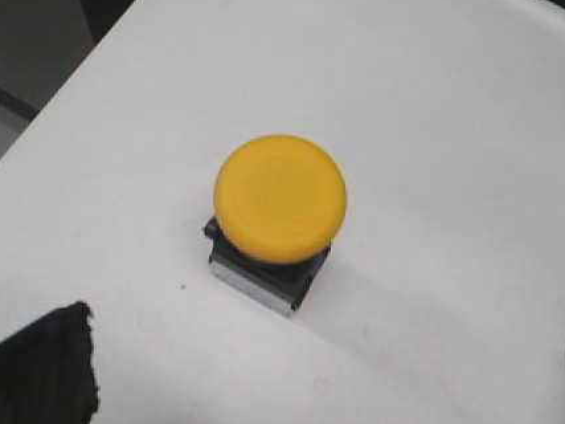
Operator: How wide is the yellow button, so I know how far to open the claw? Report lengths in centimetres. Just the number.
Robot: 3.7
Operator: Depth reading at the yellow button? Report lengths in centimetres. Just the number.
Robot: 18.4
